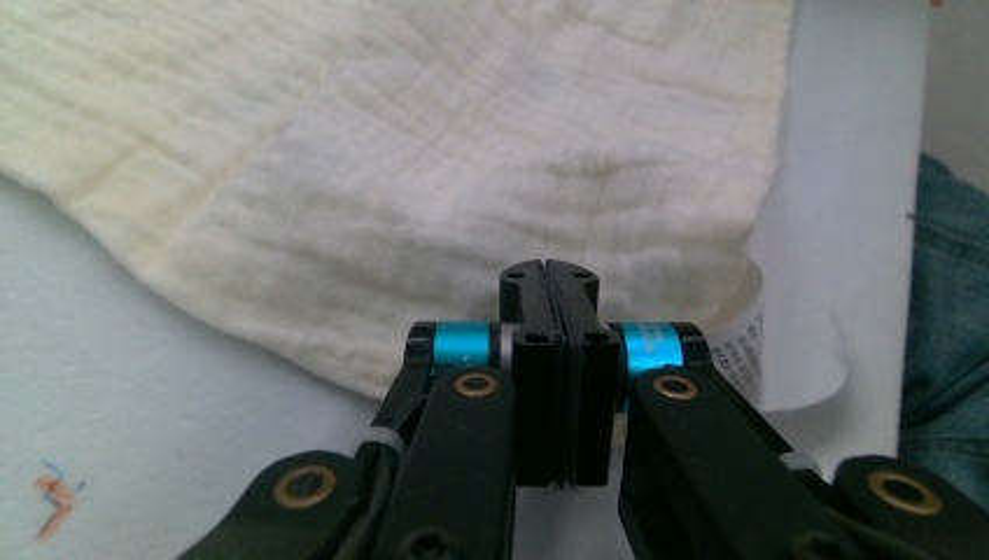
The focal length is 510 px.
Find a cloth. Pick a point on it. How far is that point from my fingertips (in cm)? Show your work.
Where the fingertips would meet: pixel (537, 313), depth ≈ 11.4 cm
Cloth: pixel (318, 157), depth ≈ 13.9 cm
Forward = object depth − fingertip depth = 13.9 − 11.4 = 2.5 cm
Right of the fingertips ≈ -5.8 cm
Down from the fingertips ≈ -4.1 cm
Distance = √(forward² + right² + down²) = √(2.5² + (-5.8)² + (-4.1)²) = 7.5 cm
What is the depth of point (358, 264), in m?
0.124
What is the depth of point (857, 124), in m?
0.179
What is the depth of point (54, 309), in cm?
10.9
